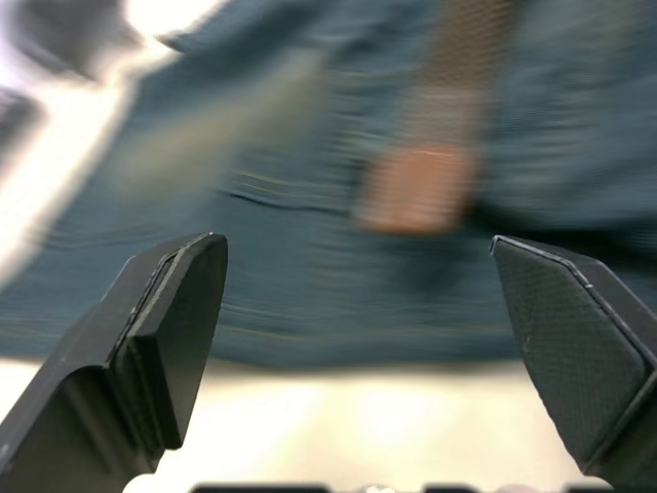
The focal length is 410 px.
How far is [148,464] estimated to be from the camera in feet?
0.214

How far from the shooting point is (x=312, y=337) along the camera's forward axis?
145 mm

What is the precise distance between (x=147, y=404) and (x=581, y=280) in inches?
2.94

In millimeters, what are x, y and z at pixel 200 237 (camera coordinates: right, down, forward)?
(-26, -2, 84)

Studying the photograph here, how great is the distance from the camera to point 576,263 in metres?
0.074

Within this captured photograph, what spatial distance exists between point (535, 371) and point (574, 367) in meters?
0.014

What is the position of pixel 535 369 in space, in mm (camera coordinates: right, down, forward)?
(43, 25, 82)

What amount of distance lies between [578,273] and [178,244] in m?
0.074

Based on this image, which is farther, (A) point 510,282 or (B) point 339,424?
(B) point 339,424

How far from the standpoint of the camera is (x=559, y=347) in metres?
0.074

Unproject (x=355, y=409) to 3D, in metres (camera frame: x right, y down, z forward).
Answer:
(0.009, 0.055, 0.136)

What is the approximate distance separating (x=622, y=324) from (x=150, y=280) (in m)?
0.075

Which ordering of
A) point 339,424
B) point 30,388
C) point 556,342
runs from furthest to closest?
point 339,424 > point 556,342 > point 30,388

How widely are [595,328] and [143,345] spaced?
70 mm

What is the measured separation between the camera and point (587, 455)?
66mm

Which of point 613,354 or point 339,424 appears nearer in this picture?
point 613,354

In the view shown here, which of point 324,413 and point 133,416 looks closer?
point 133,416

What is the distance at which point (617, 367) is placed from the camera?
0.194 ft

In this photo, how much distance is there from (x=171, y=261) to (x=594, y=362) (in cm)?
7.3

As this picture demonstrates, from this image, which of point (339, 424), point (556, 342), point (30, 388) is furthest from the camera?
point (339, 424)

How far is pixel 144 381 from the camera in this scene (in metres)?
0.061

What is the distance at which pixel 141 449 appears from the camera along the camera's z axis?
6.3 cm

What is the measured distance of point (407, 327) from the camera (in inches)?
5.23
